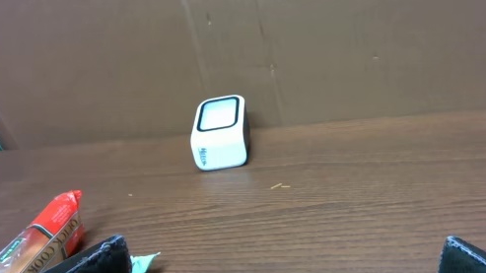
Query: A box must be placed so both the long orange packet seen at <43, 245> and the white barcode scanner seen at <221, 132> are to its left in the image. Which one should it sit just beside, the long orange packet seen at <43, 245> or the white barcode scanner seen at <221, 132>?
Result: the white barcode scanner
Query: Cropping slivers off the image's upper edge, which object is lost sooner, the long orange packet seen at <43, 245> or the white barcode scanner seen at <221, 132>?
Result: the white barcode scanner
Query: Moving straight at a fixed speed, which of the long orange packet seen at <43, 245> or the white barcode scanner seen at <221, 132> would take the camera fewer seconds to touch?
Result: the long orange packet
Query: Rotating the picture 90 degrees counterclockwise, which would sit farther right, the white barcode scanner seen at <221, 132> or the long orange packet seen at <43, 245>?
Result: the long orange packet
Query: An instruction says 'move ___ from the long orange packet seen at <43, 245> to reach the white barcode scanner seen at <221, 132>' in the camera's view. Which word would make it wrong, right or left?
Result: left
